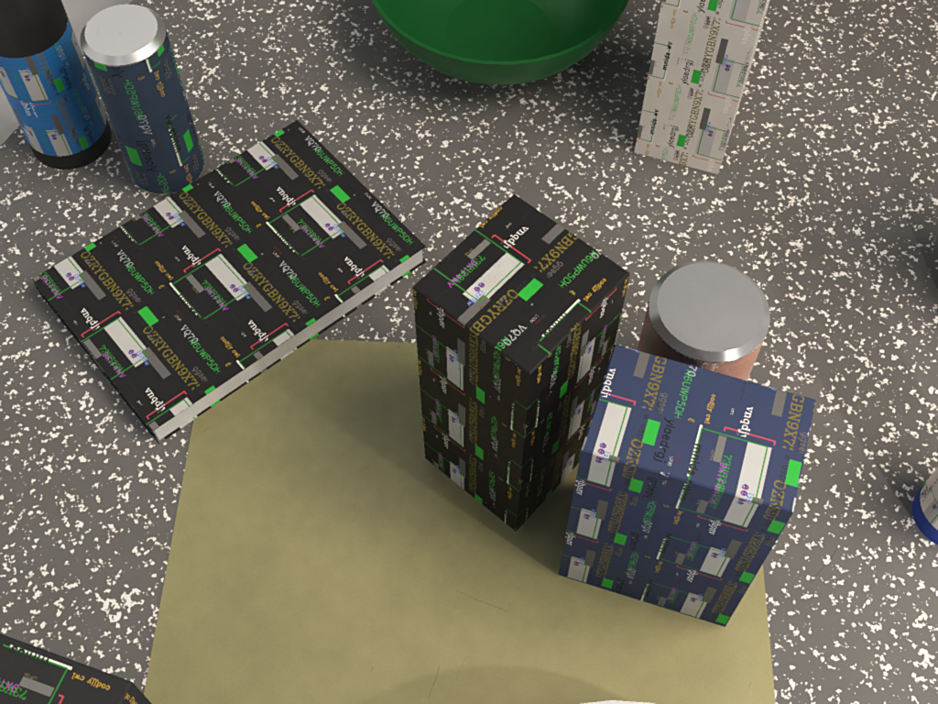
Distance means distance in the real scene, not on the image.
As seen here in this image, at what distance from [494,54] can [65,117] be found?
318 millimetres

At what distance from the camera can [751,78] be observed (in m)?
0.892

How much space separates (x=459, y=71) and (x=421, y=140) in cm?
6.1

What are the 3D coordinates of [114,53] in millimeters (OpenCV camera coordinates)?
(-217, -183, 720)

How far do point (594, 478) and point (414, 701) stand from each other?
0.181 metres

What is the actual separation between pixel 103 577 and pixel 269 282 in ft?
0.702

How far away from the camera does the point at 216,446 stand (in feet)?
2.397

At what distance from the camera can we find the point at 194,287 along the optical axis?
2.530ft

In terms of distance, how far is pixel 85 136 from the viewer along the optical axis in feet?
2.716

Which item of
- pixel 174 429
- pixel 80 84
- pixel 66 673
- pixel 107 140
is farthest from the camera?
pixel 107 140

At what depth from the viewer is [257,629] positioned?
671 mm

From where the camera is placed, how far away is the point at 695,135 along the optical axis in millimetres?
817

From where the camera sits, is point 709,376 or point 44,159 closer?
point 709,376

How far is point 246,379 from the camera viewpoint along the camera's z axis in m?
0.754

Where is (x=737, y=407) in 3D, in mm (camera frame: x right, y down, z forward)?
(128, 26, 557)

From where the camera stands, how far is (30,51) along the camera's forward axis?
749mm

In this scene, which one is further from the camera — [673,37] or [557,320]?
[673,37]
